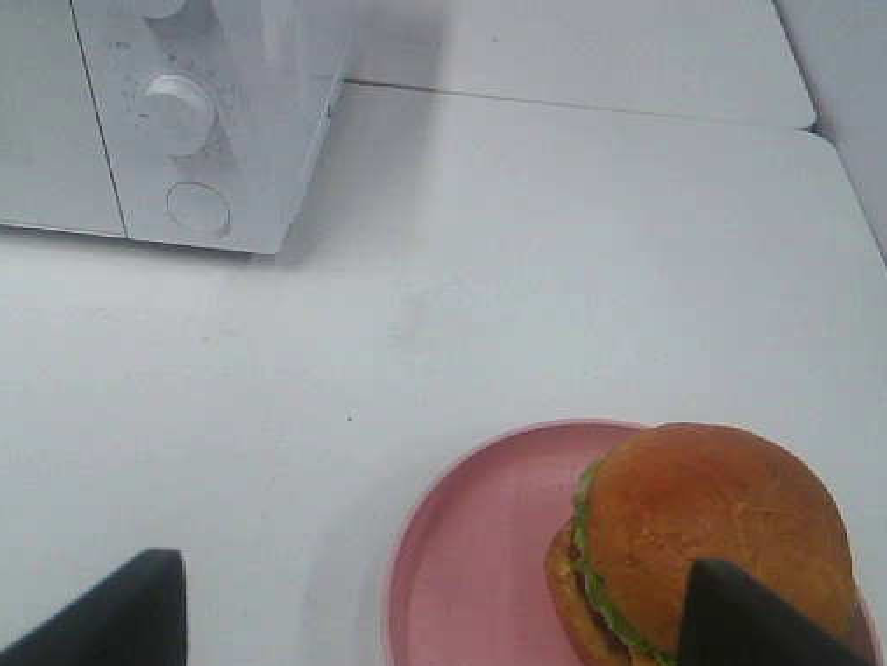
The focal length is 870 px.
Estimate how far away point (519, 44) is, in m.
0.76
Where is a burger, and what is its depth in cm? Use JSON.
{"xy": [705, 528], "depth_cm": 31.2}
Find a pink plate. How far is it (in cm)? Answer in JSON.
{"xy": [479, 651], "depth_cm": 37.0}
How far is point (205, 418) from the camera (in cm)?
45.7
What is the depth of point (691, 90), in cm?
72.1
